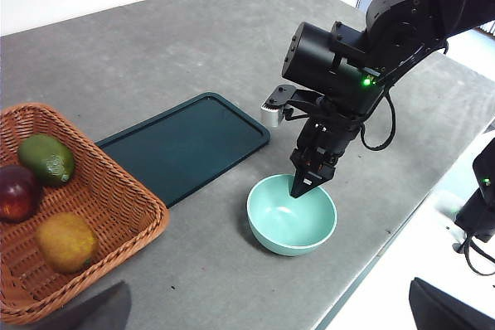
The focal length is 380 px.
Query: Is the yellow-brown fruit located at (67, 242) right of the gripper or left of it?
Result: That's left.
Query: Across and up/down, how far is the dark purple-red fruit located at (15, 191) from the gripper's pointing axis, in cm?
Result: You'd move 29 cm left and 7 cm down.
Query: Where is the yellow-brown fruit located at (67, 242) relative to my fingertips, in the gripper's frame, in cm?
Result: The TCP reaches the yellow-brown fruit located at (67, 242) after a tool-frame translation of 22 cm left, 12 cm down and 26 cm forward.
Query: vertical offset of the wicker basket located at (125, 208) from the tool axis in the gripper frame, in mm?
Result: Move the gripper 107 mm down.
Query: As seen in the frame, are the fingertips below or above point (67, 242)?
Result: The fingertips appear below point (67, 242) in the frame.
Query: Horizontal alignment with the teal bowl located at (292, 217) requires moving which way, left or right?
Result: For the teal bowl located at (292, 217), it's right.
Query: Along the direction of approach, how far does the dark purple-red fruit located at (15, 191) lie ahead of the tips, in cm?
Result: 30 cm ahead.
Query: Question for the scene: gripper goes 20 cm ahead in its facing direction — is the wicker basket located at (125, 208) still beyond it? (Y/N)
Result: Y
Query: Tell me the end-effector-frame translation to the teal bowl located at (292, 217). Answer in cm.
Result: The gripper should go 3 cm right, 14 cm down and 39 cm forward.
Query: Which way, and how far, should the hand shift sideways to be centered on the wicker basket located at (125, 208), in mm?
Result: 186 mm left, approximately.
